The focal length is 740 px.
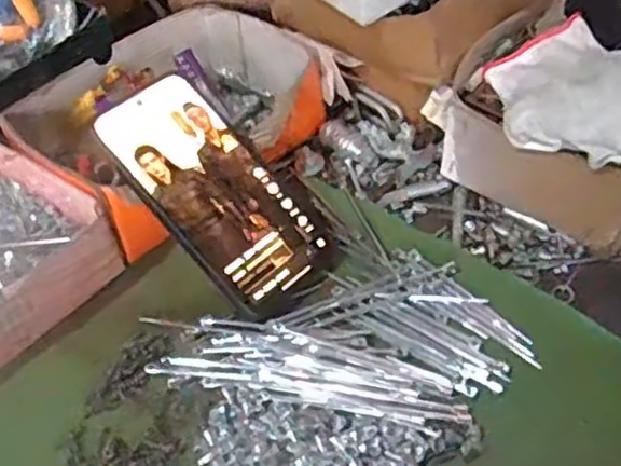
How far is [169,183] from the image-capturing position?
43.8 centimetres

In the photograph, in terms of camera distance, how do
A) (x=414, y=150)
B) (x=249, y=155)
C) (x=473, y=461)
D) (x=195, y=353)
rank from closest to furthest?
(x=473, y=461) → (x=195, y=353) → (x=249, y=155) → (x=414, y=150)

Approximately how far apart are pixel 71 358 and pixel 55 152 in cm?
18.3

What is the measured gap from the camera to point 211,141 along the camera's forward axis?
0.46m

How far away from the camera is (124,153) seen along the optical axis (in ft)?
1.43

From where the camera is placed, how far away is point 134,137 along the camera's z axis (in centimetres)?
44.2

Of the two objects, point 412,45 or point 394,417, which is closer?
point 394,417

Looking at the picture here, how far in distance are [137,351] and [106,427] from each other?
0.159 feet

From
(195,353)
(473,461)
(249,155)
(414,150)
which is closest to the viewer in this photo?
(473,461)

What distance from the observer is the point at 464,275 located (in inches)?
17.30

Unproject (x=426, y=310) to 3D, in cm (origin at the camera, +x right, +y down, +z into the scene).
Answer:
(6.7, 4.4, 42.6)

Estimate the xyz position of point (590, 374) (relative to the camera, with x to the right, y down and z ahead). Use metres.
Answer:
(0.148, 0.075, 0.394)

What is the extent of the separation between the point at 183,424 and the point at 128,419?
3.1 cm

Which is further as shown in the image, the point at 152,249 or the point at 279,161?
the point at 279,161

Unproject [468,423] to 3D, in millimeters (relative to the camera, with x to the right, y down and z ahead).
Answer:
(81, 97, 378)

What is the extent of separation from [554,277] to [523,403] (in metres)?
0.10

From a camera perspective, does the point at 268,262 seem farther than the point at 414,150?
No

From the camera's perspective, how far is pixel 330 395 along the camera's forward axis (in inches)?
15.44

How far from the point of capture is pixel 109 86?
0.52m

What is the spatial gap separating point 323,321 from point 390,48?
188 millimetres

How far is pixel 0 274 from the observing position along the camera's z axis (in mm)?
440

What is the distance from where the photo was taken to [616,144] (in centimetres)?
39.8

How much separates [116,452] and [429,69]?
1.002 feet
